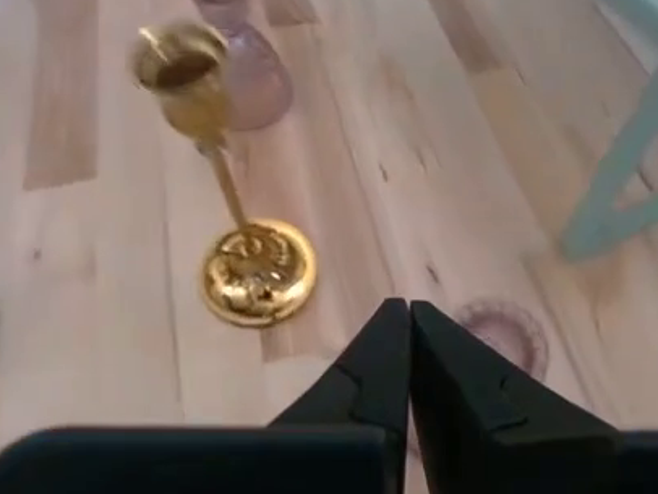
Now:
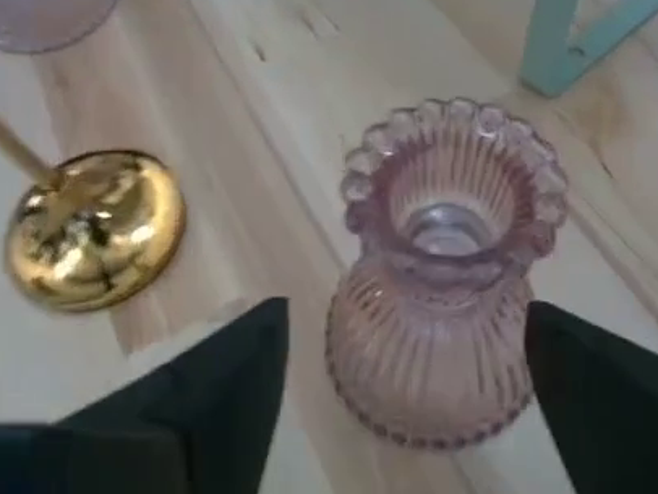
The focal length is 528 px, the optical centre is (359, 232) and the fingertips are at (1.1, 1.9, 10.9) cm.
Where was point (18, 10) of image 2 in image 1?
[229, 98]
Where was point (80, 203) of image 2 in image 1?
[257, 255]
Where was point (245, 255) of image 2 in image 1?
[350, 317]
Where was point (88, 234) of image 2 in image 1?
[259, 275]
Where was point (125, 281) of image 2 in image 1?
[274, 312]
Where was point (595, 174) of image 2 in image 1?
[589, 328]
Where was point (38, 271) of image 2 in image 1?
[224, 293]
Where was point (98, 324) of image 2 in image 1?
[252, 338]
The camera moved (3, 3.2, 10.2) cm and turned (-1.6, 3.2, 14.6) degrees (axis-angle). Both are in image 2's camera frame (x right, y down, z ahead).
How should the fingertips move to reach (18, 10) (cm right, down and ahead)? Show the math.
Same point in image 1: (229, 98)
Lens distortion: small
Corrected for the turn = (229, 98) rotated by (1.6, -3.2, -14.6) degrees = (164, 122)
Parallax in x = 164 - 18 = 146 px
Pixels from centre = 164 - 359 = -195 px
Depth = (focal length × move right - pixels from centre × move ahead) / parallax = (528 × 3 - (-195) × 10.2) / 146 = (1584 - (-1989)) / 146 = 3573 / 146 = 24.5 cm
Right of the camera ≈ -16.0 cm
Down from the camera ≈ -10.4 cm
From the fingertips = (right, down, depth) - fingertips = (-16.0, -10.4, 24.5) - (1.1, 1.9, 10.9) = (-17.1, -12.3, 13.6) cm
Between the fingers? no
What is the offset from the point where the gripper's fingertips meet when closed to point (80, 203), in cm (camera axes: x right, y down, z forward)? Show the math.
Same point in image 1: (257, 255)
Lens distortion: small
Corrected for the turn = (257, 255) rotated by (1.6, -3.2, -14.6) degrees = (234, 270)
Parallax in x = 234 - 80 = 154 px
Pixels from centre = 234 - 359 = -125 px
Depth = (focal length × move right - pixels from centre × move ahead) / parallax = (528 × 3 - (-125) × 10.2) / 154 = (1584 - (-1275)) / 154 = 2859 / 154 = 18.6 cm
Right of the camera = (x - centre x) × depth / focal length = (80 - 359) × 18.6 / 528 = -9.8 cm
Down from the camera = (y - centre y) × depth / focal length = (203 - 232) × 18.6 / 528 = -1.0 cm
From the fingertips = (right, down, depth) - fingertips = (-9.8, -1.0, 18.6) - (1.1, 1.9, 10.9) = (-10.9, -2.9, 7.7) cm
Between the fingers? no
